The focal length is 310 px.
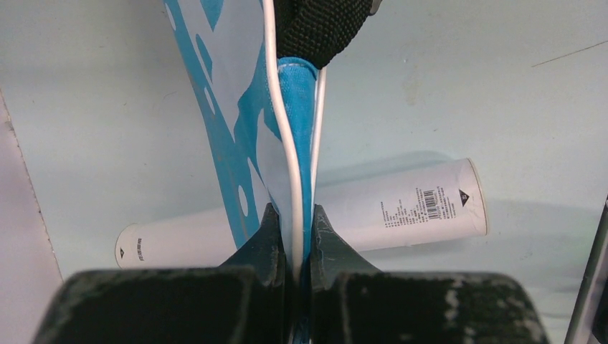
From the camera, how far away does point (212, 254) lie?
32.5cm

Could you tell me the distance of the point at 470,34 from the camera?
0.821 feet

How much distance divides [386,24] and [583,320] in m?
0.34

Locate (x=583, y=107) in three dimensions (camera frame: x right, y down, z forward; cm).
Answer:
(22.2, -5.2, 24.4)

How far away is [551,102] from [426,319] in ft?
0.97

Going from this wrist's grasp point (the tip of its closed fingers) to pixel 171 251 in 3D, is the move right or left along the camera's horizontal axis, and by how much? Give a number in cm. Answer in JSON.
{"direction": "left", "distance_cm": 14.6}

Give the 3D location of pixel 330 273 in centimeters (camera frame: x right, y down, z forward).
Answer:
(0.5, 2.3, 7.0)

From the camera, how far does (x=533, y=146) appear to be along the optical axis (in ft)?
0.86

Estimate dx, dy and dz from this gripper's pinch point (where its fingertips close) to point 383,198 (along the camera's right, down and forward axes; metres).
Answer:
(0.066, 0.004, 0.107)

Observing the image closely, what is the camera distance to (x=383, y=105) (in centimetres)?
28.6

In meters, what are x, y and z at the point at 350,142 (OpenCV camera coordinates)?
(0.044, -0.030, 0.305)

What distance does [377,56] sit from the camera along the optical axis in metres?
0.28

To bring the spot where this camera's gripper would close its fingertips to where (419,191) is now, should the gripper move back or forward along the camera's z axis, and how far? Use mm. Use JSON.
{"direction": "forward", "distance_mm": 93}

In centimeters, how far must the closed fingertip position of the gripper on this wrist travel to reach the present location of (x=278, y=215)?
3.2

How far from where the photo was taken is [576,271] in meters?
0.28

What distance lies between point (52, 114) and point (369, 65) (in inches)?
16.55

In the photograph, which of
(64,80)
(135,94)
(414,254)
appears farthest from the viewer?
(64,80)

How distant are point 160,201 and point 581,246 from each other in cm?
45.8

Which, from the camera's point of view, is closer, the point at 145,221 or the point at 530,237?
the point at 530,237

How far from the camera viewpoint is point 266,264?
0.08 m

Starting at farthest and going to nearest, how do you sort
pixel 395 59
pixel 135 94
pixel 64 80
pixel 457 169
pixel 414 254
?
1. pixel 64 80
2. pixel 135 94
3. pixel 414 254
4. pixel 395 59
5. pixel 457 169

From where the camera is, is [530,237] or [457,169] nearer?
[457,169]

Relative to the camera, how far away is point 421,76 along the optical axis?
270 mm

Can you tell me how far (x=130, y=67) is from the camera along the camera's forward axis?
1.155 ft

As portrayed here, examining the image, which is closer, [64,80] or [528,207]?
[528,207]

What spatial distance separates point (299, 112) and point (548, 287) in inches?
13.43

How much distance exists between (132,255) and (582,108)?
46.2cm
